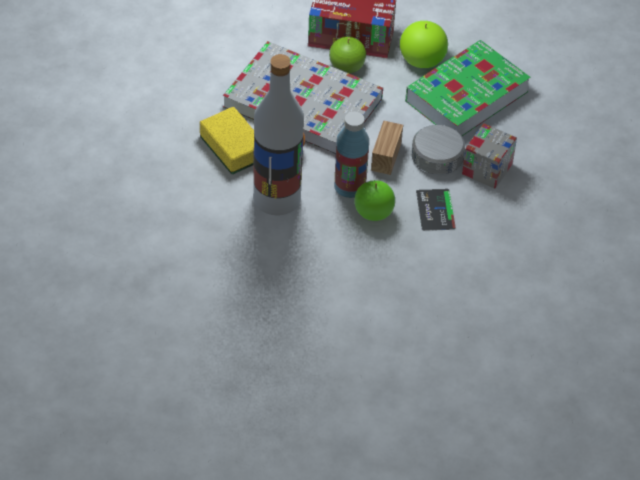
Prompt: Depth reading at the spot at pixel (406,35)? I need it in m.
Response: Approx. 3.37 metres

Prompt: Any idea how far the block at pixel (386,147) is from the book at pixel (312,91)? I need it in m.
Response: Approx. 0.18 metres

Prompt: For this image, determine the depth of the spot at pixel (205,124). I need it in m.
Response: Approx. 3.25 metres

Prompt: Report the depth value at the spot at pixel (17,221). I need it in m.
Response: Approx. 3.15 metres

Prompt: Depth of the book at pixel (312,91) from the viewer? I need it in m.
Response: Approx. 3.32 metres

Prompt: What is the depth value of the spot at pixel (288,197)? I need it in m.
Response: Approx. 3.15 metres

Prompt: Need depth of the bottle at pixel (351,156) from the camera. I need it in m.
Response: Approx. 3.14 metres

